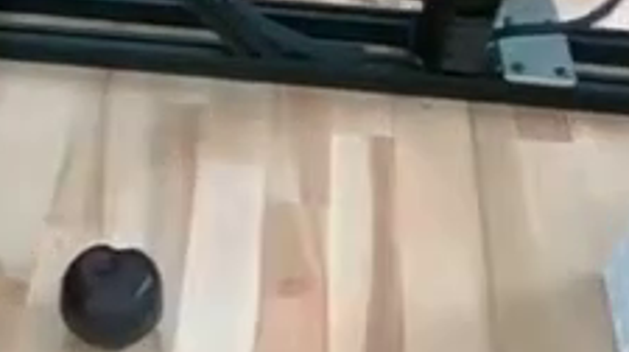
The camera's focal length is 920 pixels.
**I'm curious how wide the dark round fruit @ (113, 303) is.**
5.4 centimetres

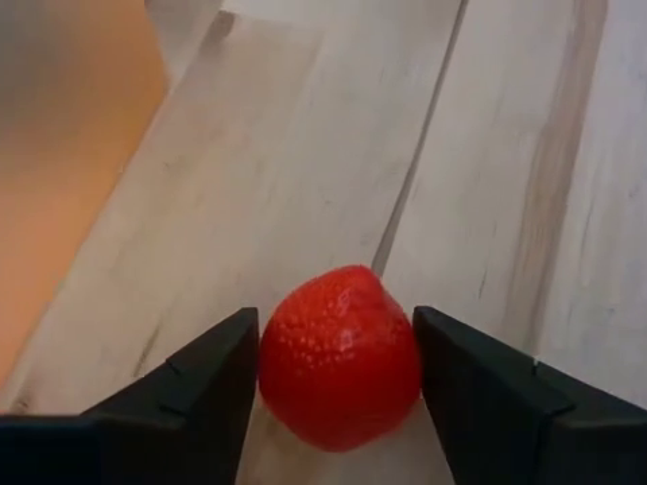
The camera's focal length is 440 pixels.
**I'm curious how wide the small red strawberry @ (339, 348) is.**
3.6 centimetres

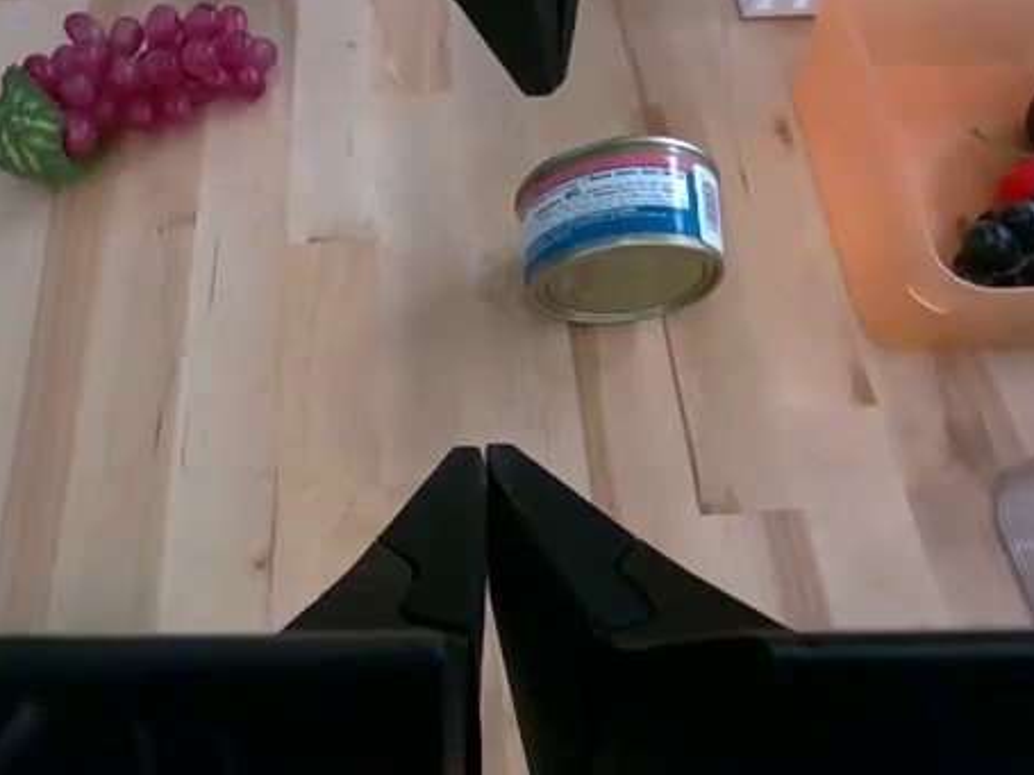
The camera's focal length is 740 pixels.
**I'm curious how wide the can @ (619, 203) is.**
7.4 centimetres

